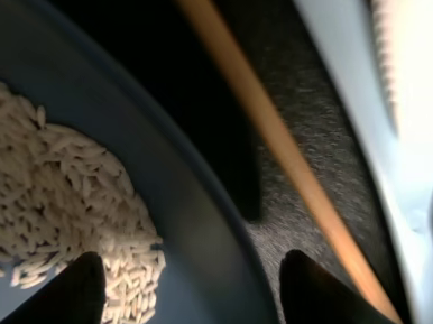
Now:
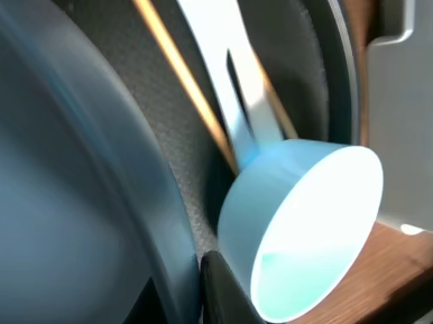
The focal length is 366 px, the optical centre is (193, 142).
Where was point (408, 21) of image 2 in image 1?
out of view
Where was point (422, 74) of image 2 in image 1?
out of view
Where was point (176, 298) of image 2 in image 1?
on the gripper
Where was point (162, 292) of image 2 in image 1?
on the gripper
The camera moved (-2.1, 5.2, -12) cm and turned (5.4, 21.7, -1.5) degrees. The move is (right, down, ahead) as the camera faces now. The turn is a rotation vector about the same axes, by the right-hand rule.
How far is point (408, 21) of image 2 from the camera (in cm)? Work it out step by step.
Match in image 1: out of view, so can't triangulate
Depth ≈ 24.2 cm
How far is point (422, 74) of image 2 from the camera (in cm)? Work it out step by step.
Match in image 1: out of view, so can't triangulate
Depth ≈ 24.6 cm
